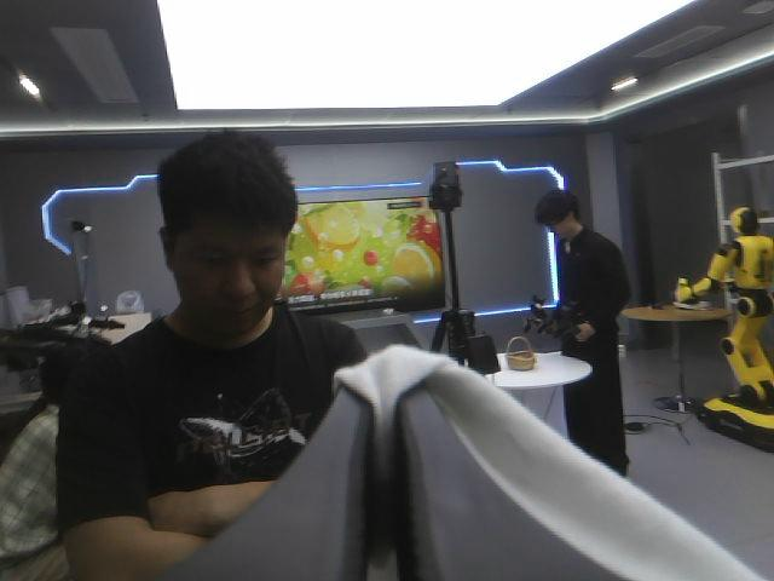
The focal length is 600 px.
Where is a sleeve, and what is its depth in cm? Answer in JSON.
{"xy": [100, 462], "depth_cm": 71.5}
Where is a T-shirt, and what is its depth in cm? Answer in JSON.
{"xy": [165, 412], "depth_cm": 78.0}
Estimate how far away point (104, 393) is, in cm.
77.0
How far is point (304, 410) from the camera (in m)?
0.847
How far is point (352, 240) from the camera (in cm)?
428.7
